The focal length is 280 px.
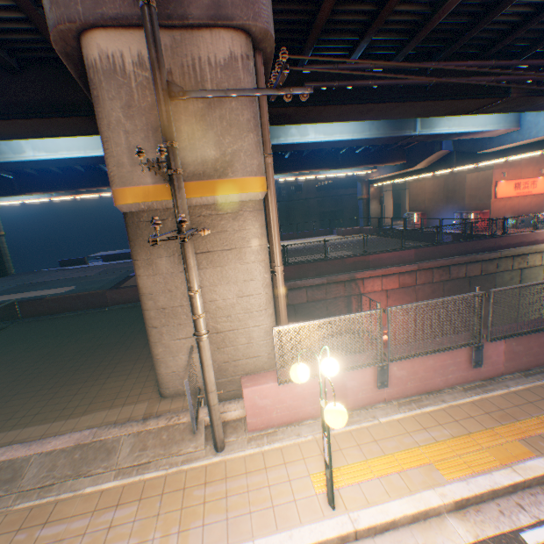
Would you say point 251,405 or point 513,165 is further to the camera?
point 513,165

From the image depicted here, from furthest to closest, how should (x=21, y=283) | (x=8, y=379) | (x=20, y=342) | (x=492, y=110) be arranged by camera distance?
(x=21, y=283)
(x=492, y=110)
(x=20, y=342)
(x=8, y=379)

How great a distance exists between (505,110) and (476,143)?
29.0 feet

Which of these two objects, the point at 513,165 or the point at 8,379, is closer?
the point at 8,379

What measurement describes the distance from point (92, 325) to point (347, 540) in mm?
12464

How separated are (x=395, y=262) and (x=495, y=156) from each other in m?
12.5

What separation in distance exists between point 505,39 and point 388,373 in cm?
1193

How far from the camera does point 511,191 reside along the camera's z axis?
27.2m

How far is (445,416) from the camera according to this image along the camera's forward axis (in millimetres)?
5633

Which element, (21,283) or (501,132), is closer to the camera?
(501,132)

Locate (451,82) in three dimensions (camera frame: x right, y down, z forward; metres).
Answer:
(2.80, -2.97, 4.38)

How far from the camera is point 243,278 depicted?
6589 mm

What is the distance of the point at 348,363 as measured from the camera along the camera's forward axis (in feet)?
19.6

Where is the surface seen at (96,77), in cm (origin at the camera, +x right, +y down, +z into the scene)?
(-334, -371, 531)

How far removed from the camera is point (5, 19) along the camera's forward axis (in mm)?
6710

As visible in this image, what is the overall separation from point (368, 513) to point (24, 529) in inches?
203

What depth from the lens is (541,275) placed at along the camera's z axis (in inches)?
779

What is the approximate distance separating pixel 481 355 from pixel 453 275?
46.3 feet

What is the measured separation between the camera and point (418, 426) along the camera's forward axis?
5.44 metres

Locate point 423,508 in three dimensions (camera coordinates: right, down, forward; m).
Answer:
(2.15, 3.36, 4.02)

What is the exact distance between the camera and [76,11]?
496 centimetres

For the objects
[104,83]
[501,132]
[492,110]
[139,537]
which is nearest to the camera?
[139,537]

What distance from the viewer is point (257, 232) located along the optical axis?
647 cm
